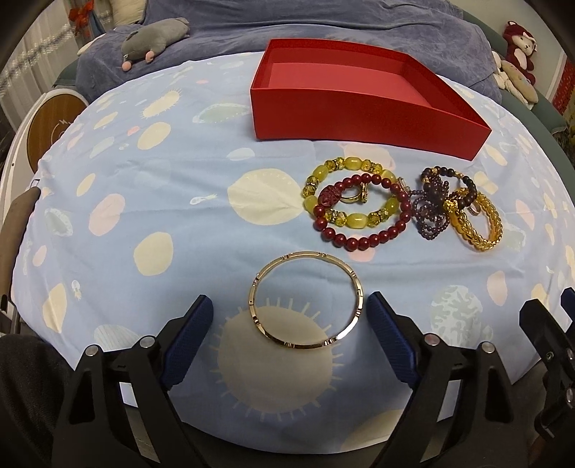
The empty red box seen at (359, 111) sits 15.1 centimetres from the camera.
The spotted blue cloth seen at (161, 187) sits 15.9 centimetres from the camera.
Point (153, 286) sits 12.0 centimetres from the camera.
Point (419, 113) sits 14.2 centimetres from the camera.
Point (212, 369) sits 9.8 centimetres from the camera.
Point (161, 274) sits 12.4 centimetres from the camera.
